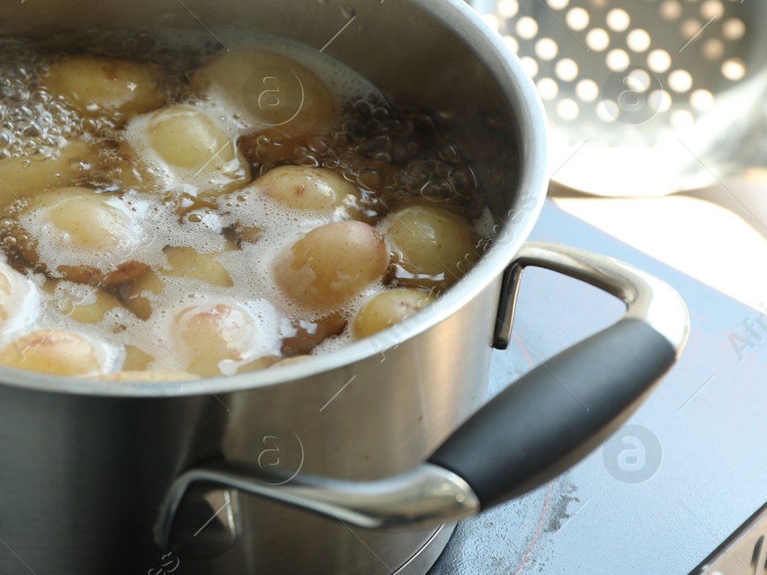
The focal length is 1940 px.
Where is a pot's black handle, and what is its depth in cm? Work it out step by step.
Pixel: (508, 420)
Endpoints: (158, 541), (685, 316)
Apparent size = sqrt((685 - 158)^2 + (541 - 316)^2) = 573 px
Physical size: about 12.3 cm
Distance from the camera = focal length * physical size / apparent size = 1940 * 12.3 / 573 = 41.6 cm
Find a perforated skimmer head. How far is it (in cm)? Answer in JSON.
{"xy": [637, 16], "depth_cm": 65.1}
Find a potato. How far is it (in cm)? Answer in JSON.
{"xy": [25, 174], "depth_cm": 54.7}
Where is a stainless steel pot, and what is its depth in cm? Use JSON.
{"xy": [147, 459], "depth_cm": 42.2}
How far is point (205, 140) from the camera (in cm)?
55.2
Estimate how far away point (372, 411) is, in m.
0.431
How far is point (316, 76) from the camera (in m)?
0.569
